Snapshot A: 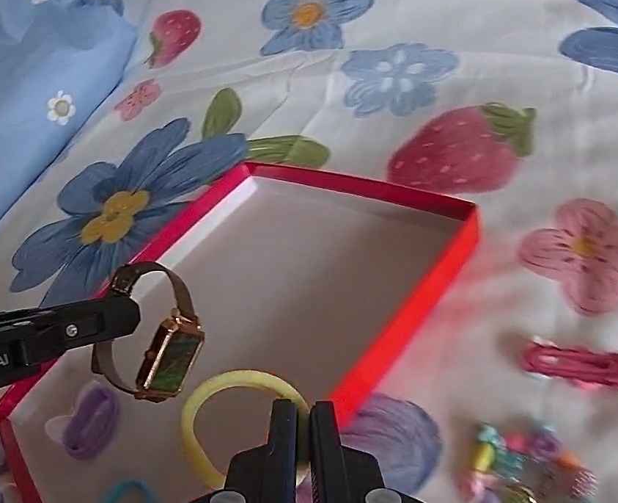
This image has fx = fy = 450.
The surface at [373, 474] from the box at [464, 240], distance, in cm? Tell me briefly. About 17.0 cm.
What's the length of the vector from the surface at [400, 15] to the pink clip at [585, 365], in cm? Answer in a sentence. I'd say 40.6 cm.
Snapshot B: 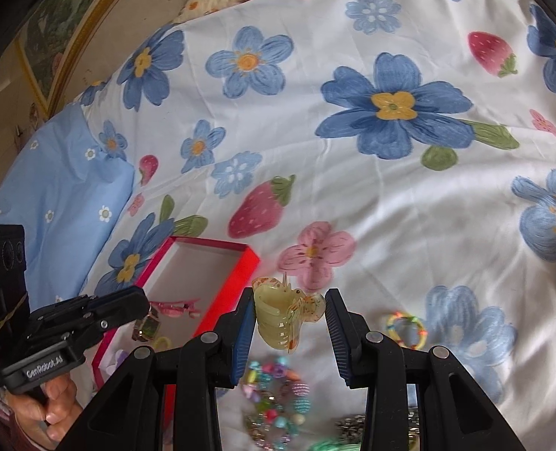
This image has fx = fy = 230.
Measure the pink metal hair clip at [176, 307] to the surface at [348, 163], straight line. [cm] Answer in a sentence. They're about 30.3 cm apart.
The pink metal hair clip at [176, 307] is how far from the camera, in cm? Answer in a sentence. Its depth is about 27.6 cm.
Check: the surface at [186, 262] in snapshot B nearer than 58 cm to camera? yes
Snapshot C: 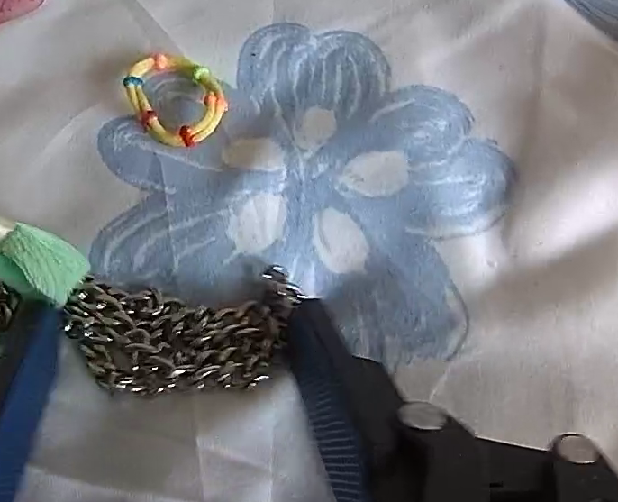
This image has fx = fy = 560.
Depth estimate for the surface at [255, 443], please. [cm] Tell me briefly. 11.0 cm.
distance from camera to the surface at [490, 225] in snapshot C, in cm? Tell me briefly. 13.8 cm.
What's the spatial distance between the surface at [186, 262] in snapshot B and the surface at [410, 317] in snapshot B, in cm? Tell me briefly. About 30.8 cm apart.
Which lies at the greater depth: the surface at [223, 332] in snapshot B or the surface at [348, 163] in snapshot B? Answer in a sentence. That would be the surface at [348, 163] in snapshot B.
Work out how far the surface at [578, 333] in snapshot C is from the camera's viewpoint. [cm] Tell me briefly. About 12.3 cm.
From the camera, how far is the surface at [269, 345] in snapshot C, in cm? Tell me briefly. Estimated at 12.0 cm.
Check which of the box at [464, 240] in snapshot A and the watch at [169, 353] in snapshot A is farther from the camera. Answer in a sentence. The box is further away.
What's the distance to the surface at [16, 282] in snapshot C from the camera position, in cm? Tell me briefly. Depth: 10.9 cm.
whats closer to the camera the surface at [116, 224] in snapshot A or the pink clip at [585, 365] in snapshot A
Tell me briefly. Going with the pink clip at [585, 365] in snapshot A.
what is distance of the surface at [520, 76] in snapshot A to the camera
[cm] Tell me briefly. About 34.1 cm from the camera.
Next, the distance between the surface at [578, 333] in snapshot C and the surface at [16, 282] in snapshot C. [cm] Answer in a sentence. That's roughly 13.1 cm.
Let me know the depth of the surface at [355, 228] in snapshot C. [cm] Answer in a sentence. Its depth is about 13.6 cm.
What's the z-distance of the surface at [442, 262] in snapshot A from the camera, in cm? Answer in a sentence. It's 22.0 cm away.
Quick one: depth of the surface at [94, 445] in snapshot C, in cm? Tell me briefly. Estimated at 10.6 cm.
